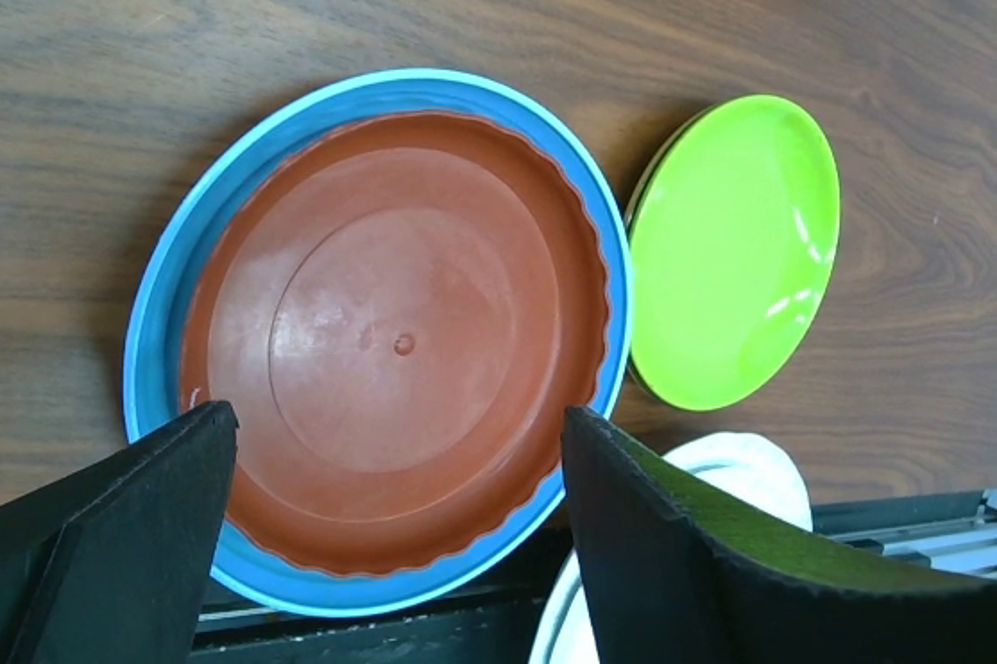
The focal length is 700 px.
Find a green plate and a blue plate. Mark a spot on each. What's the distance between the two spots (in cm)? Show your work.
Green plate: pixel (736, 208), depth ~ 34.2 cm
Blue plate: pixel (247, 568), depth ~ 23.1 cm
Offset across the image ~ 25.0 cm
Depth offset = 34.2 - 23.1 = 11.1 cm
Straight-line distance = sqrt(offset across the image**2 + depth offset**2) = sqrt(25.0**2 + 11.1**2) = 27.4 cm
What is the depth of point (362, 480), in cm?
26.9
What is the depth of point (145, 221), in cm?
21.5
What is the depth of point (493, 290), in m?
0.282
